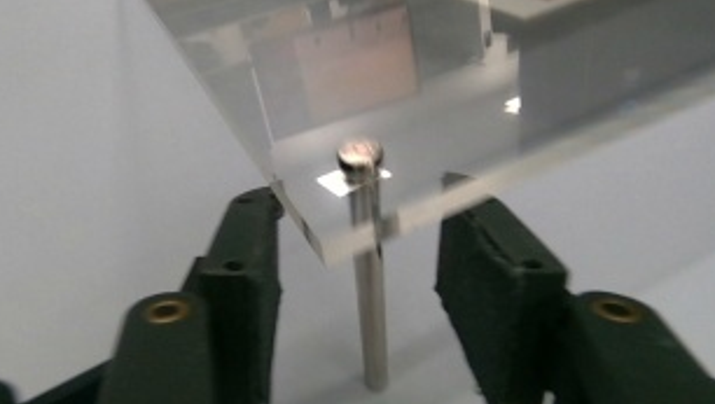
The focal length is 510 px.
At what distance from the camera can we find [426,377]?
13.2 centimetres

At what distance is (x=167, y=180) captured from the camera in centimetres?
17.0

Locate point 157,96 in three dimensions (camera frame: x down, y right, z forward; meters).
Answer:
(-0.042, -0.080, 0.196)

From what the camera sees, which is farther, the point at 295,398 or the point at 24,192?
the point at 24,192

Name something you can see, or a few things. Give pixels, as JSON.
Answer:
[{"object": "slim metal leg", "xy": [370, 269]}]

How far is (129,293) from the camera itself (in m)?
0.143

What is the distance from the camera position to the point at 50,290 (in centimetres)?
14.3

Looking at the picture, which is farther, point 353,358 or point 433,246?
point 433,246

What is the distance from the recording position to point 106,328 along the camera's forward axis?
0.448 feet

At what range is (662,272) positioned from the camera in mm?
153

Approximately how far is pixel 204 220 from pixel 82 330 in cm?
4.8

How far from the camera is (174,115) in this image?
0.624ft

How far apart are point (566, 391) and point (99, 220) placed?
0.472 ft

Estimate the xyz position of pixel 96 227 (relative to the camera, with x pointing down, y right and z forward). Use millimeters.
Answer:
(8, -85, 157)

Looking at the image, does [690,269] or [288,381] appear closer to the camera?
[288,381]

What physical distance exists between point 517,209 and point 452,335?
0.164ft

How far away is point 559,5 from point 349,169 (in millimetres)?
98

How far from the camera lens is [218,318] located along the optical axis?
0.072m
